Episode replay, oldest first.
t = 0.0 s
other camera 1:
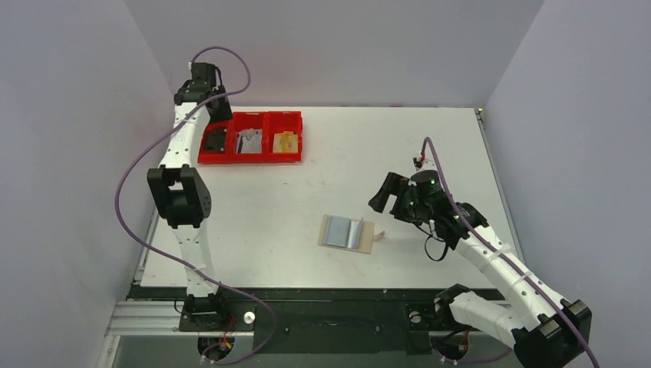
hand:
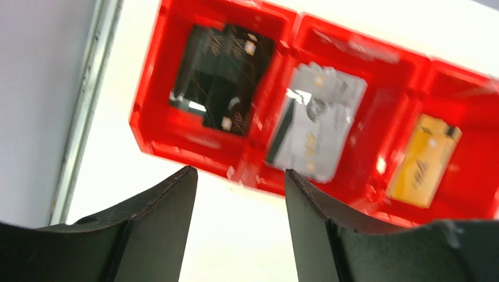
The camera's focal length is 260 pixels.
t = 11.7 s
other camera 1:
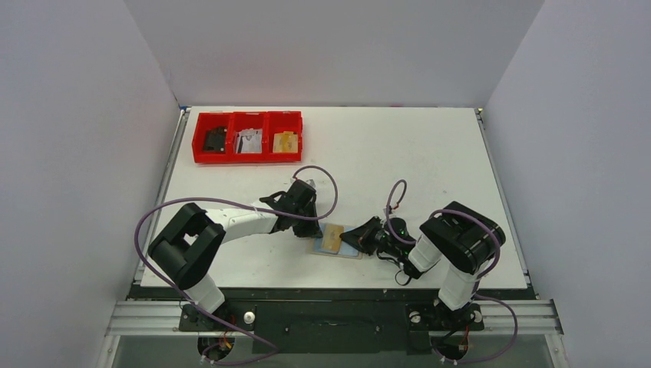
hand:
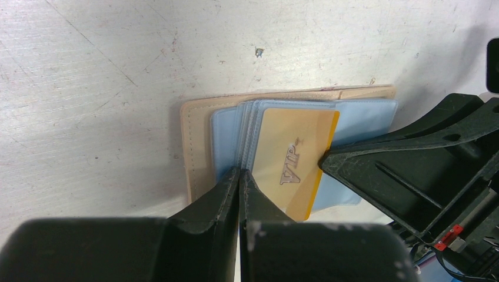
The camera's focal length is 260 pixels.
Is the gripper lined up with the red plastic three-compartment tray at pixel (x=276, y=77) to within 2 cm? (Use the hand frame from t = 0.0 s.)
no
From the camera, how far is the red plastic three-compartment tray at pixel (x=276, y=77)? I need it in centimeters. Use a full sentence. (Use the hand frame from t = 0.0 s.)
The red plastic three-compartment tray at pixel (x=276, y=77) lies at roughly 22.3 cm from the camera.
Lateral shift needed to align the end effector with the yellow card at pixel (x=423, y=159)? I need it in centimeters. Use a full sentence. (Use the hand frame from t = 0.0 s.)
The lateral shift required before the jaws line up with the yellow card at pixel (x=423, y=159) is 21.0 cm to the right.
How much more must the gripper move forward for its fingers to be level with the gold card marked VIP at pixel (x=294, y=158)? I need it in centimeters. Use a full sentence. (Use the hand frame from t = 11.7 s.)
Measured along the approach axis, the fingertips are short of the gold card marked VIP at pixel (x=294, y=158) by 1.6 cm.
